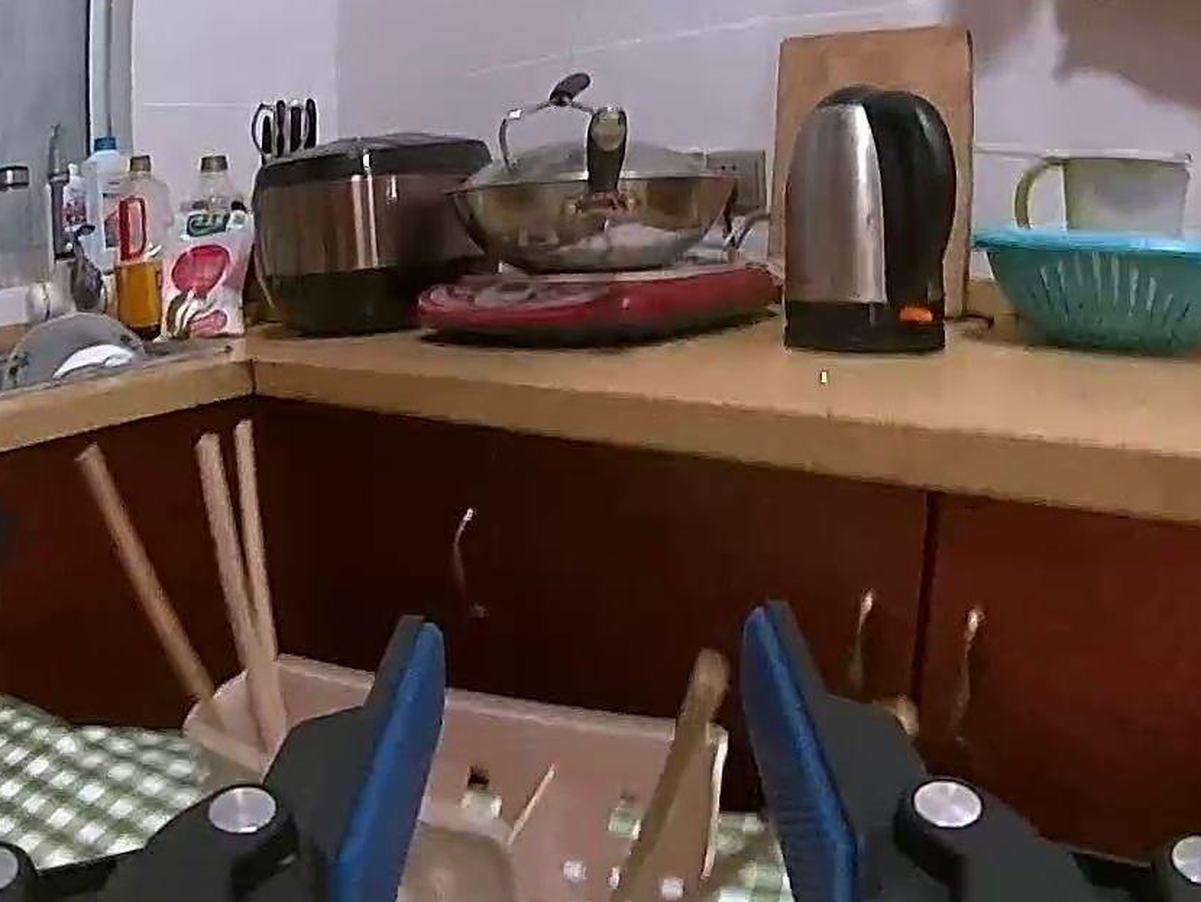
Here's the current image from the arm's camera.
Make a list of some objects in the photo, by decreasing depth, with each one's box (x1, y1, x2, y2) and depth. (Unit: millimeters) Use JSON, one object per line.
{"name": "wooden cutting board", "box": [770, 26, 972, 316], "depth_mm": 946}
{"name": "red induction cooker", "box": [418, 259, 778, 346], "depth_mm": 837}
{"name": "electric kettle", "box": [784, 87, 956, 353], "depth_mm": 706}

